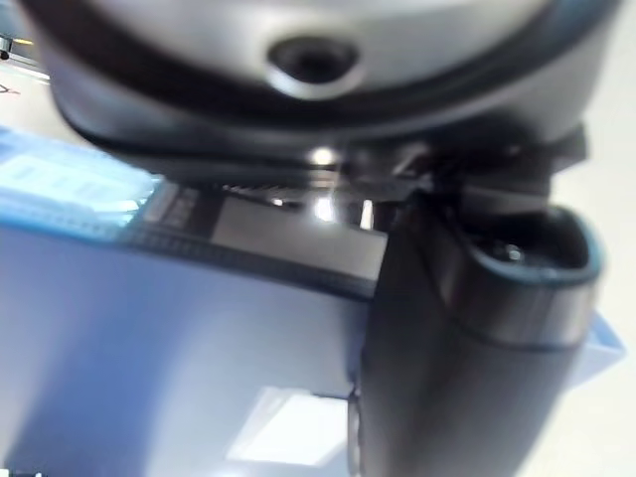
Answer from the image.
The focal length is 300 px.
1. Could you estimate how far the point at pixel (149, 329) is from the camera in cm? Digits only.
8.4
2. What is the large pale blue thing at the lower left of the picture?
The side of a box-like container
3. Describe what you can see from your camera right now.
A blurry black and silver gripper or similar mechanism fills the top and right of the view. Behind it is a pale blue, box-like container with dark and shiny items inside, including what looks like clear plastic packaging. The surface around it is bright and whitish.
